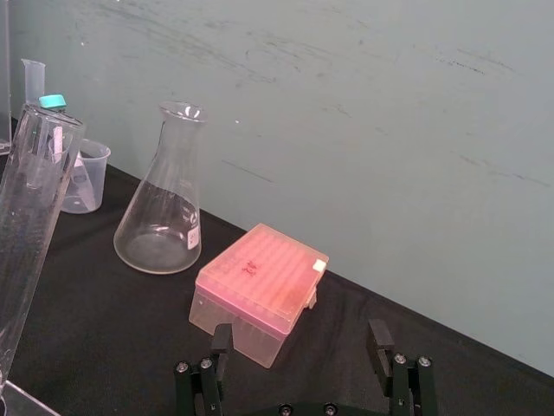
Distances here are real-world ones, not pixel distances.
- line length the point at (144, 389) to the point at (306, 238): 51.4 centimetres
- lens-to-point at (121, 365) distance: 23.8 centimetres
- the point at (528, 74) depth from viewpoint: 50.4 centimetres
